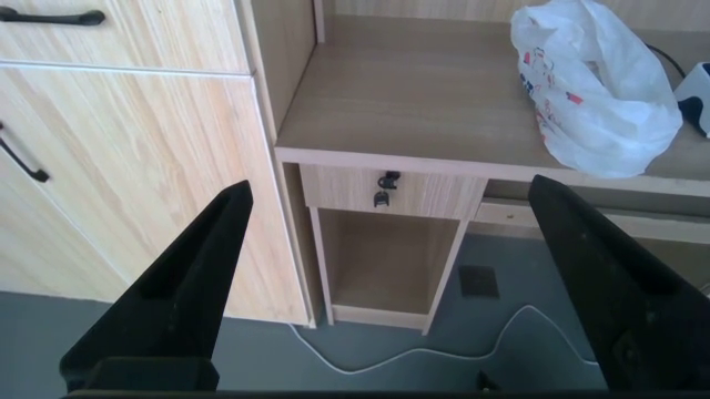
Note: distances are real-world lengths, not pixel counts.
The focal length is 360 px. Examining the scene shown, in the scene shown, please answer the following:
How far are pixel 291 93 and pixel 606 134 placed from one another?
1.455 ft

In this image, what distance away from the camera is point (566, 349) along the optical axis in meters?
1.006

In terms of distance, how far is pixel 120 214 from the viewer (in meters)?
0.710

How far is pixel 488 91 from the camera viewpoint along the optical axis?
608 mm

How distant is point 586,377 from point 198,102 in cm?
112.4

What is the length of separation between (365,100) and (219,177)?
268 mm

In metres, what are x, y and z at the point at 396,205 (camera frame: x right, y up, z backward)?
(0.067, 0.004, -0.596)

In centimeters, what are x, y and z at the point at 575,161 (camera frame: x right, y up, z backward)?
(29.0, 6.2, -47.6)

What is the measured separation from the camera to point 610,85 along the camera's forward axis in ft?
1.938

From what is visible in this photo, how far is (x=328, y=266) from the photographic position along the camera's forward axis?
0.847 m

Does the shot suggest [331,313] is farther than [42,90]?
Yes

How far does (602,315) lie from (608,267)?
1.2cm

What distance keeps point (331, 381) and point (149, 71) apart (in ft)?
2.789

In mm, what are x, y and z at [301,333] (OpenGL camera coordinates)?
(-160, -364, -1055)

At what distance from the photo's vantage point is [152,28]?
1.317 ft

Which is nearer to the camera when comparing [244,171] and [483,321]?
[244,171]

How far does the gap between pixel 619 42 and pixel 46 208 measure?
44.22 inches

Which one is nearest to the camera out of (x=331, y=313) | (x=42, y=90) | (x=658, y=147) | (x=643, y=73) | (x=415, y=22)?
(x=658, y=147)

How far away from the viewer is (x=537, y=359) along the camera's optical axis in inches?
39.01

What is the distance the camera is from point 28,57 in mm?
454

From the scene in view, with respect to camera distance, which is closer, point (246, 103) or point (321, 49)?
point (246, 103)

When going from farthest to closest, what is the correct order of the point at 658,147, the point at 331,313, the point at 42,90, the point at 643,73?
the point at 331,313
the point at 643,73
the point at 42,90
the point at 658,147

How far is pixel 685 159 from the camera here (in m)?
0.511
